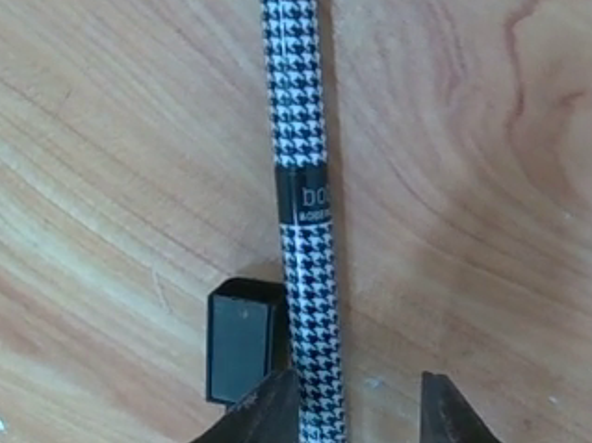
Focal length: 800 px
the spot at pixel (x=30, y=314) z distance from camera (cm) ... 18
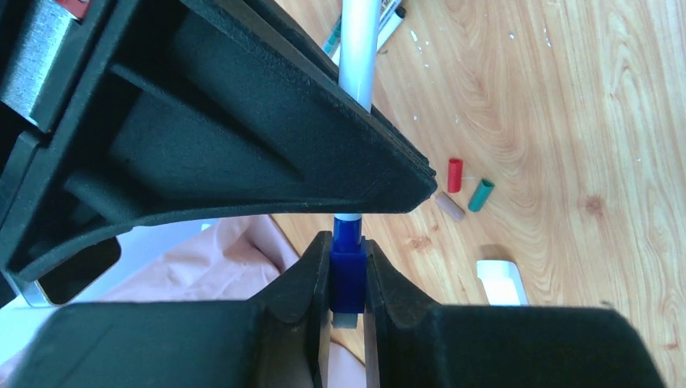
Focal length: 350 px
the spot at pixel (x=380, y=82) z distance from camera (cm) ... 33
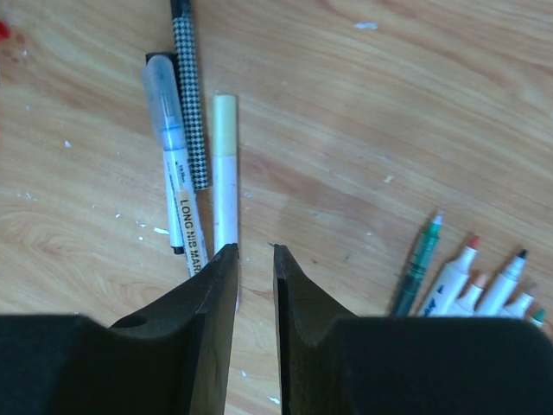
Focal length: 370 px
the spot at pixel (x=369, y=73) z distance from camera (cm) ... 18
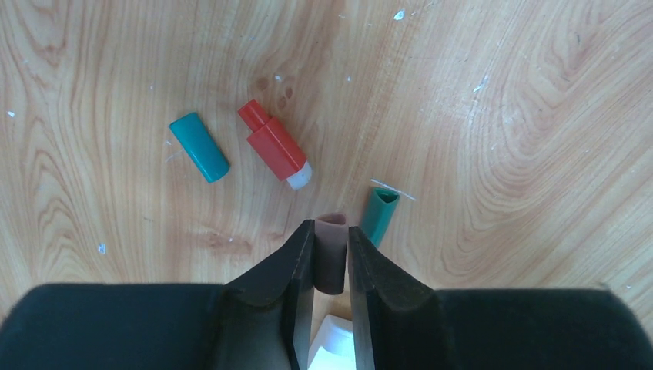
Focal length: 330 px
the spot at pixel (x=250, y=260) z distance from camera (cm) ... 19
